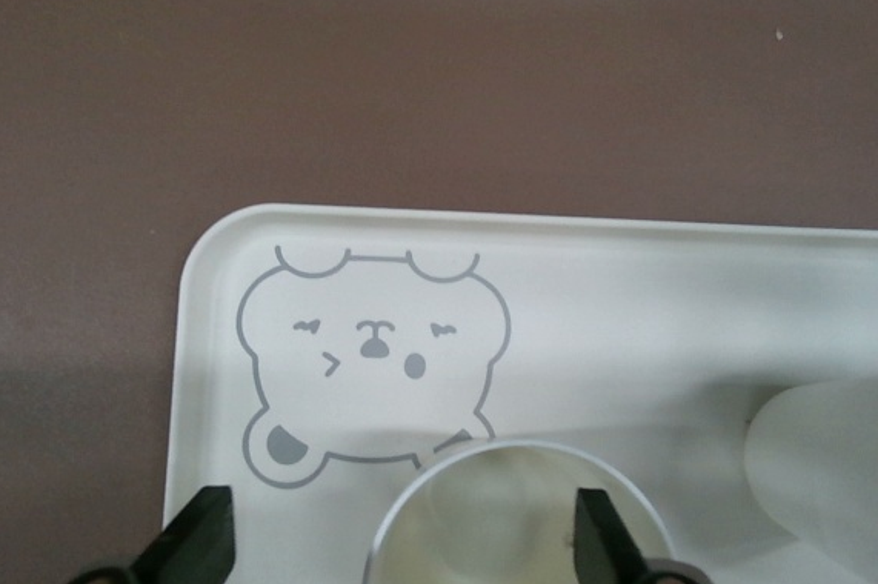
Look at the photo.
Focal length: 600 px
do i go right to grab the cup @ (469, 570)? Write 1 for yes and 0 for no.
1

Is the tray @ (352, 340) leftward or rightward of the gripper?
Left

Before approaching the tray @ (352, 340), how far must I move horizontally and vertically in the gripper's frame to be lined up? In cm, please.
Left: 2.3 centimeters, up: 4.0 centimeters

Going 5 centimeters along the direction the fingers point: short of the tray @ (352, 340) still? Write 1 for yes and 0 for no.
1

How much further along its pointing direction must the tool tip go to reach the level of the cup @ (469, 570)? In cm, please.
Approx. 4.8 centimeters

